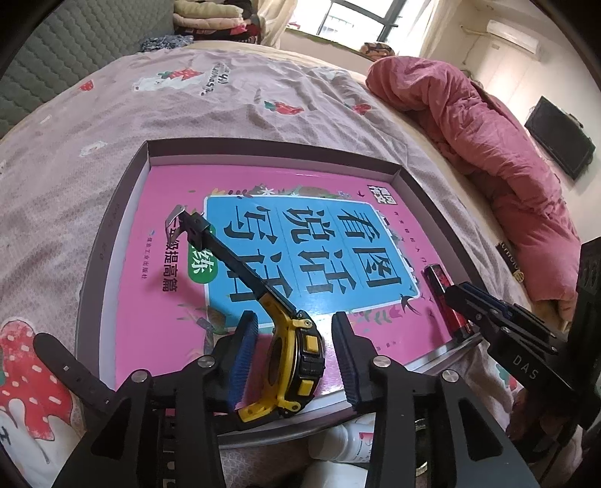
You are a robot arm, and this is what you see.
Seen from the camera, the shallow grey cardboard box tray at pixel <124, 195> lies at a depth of 13 cm.
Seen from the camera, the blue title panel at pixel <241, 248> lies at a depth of 16 cm.
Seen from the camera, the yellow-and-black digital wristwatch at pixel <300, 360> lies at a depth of 8 cm.
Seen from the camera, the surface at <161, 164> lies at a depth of 18 cm.
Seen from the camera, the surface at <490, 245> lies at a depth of 29 cm.
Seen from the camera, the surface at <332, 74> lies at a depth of 59 cm.
